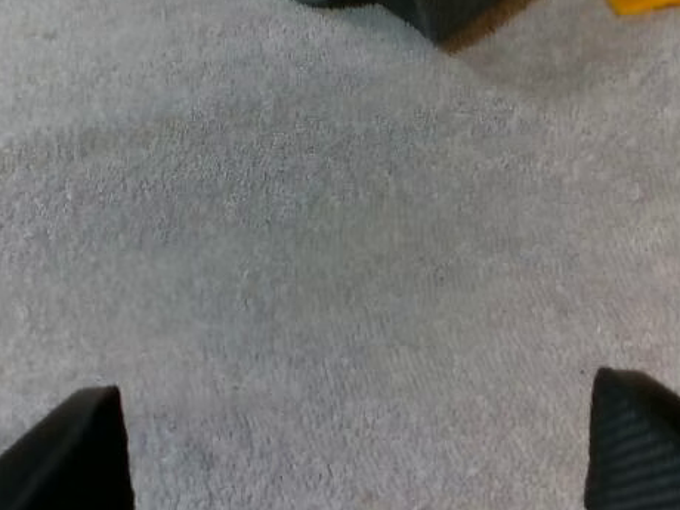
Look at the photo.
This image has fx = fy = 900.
Relative to the camera, point <175, 119> sits at a depth of 39.6 cm.
The range from the camera to point <3, 374> is 32.7 cm.
Along the optical axis, point <506, 85> is offset behind point <451, 494> by 9.9 cm.
